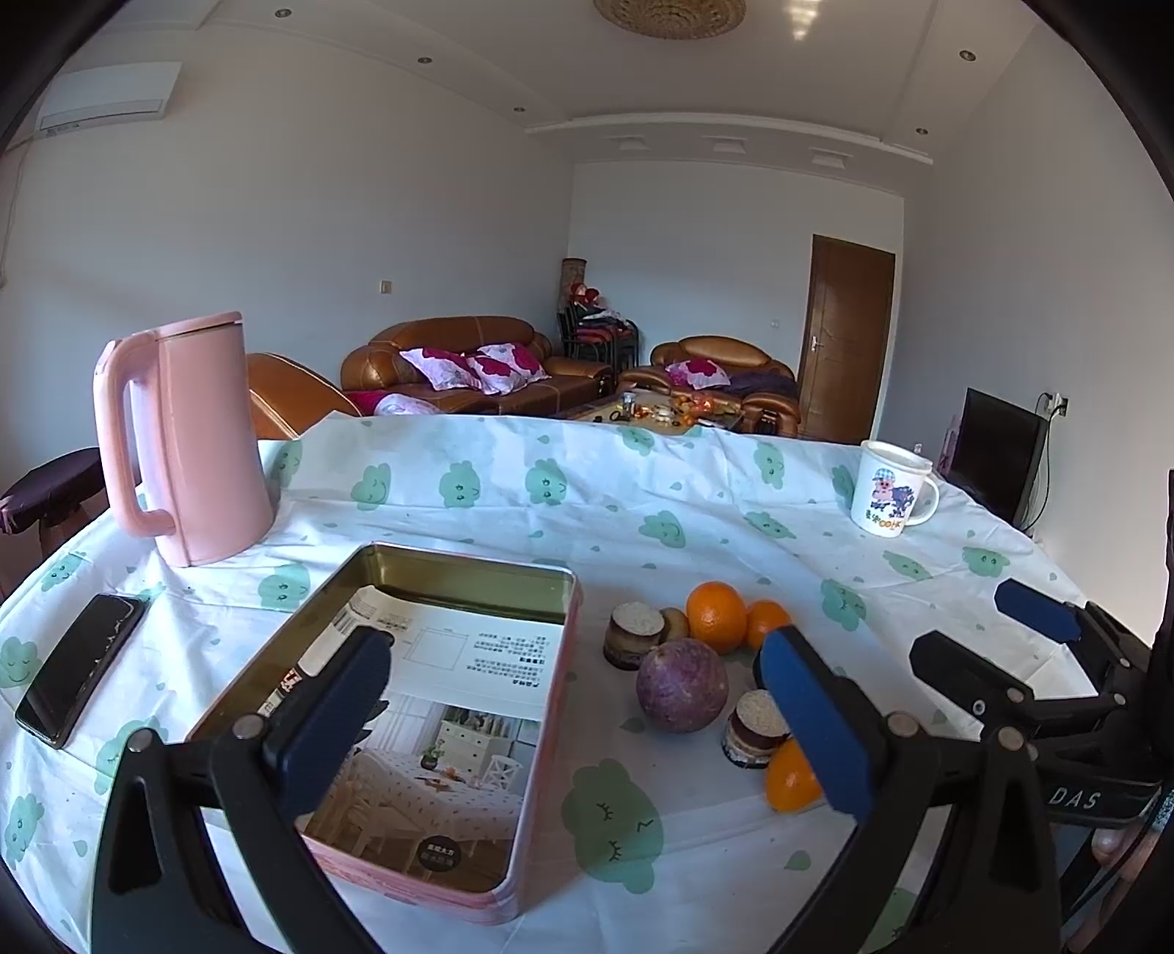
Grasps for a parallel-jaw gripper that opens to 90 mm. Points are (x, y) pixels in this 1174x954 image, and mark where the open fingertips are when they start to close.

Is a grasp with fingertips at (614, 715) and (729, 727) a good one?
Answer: No

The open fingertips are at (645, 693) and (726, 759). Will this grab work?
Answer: No

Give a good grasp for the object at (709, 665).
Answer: [[615, 682], [740, 720]]

